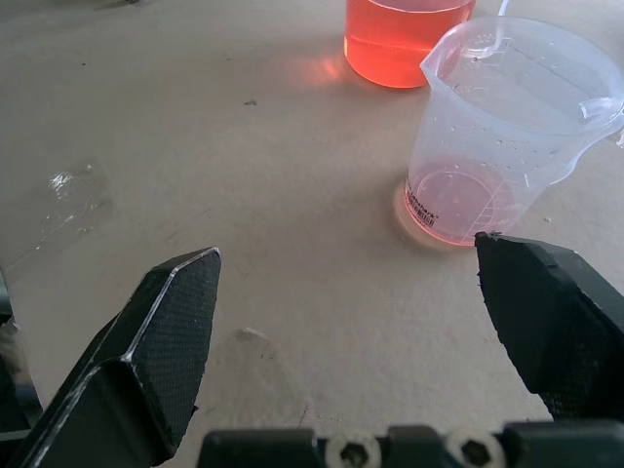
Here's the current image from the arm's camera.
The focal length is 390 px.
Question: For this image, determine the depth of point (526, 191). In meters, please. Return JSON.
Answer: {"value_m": 0.157}

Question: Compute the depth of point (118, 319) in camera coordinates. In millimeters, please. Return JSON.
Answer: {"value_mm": 66}

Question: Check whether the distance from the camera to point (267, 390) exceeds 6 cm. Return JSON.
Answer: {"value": true}

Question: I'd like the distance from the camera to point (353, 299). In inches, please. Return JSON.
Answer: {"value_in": 6.9}

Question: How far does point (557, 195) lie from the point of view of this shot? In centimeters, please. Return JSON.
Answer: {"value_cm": 21.0}

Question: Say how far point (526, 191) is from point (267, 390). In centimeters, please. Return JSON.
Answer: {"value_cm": 13.3}

